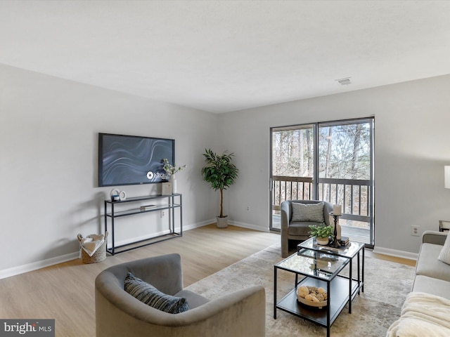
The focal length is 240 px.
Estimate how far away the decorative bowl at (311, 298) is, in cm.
217.6
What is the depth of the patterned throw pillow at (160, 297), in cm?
130.0
